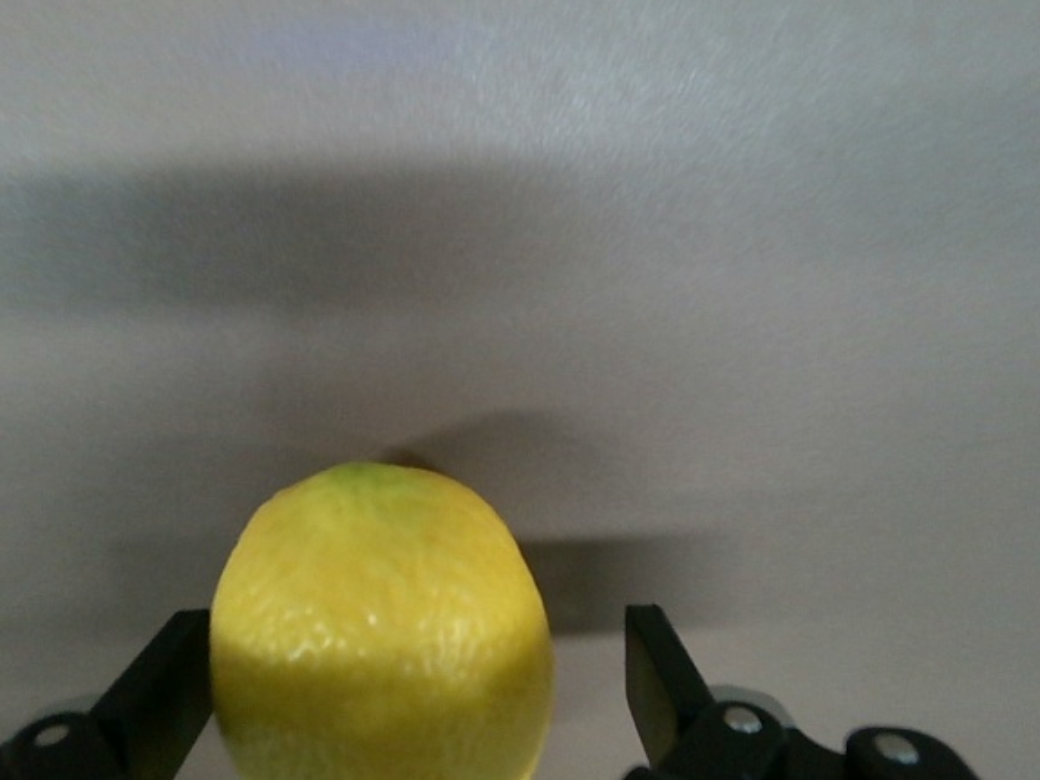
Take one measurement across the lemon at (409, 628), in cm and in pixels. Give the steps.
Physical span ≈ 6.1 cm
Edge pixels: (212, 628), (547, 628)
Apparent span = 547 − 212 = 335 px
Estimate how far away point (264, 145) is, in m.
0.137
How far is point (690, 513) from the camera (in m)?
0.159
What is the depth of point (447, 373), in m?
0.150
